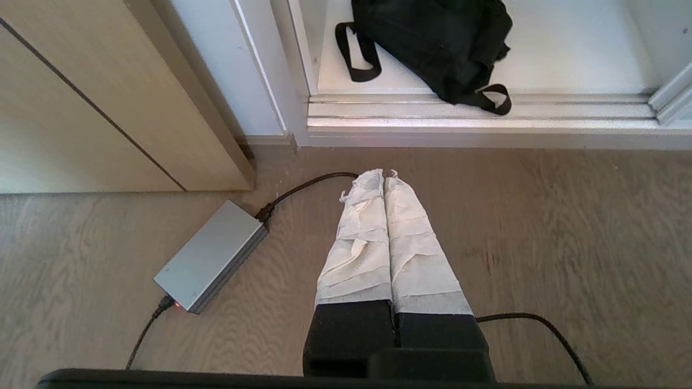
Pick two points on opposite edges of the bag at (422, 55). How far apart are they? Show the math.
Actual span ≈ 38.6 cm
Edges: (341, 54), (504, 57)
Apparent span = √((504 − 341)² + (57 − 54)²) = 163 px
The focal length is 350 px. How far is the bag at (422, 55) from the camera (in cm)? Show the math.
Distance = focal length × actual span ÷ apparent span = 350 × 38.6 ÷ 163 = 82.9 cm
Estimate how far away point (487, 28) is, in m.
0.77
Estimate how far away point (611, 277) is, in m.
0.69
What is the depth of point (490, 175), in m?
0.80
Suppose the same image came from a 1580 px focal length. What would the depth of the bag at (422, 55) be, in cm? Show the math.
Distance = focal length × actual span ÷ apparent span = 1580 × 38.6 ÷ 163 = 374.2 cm
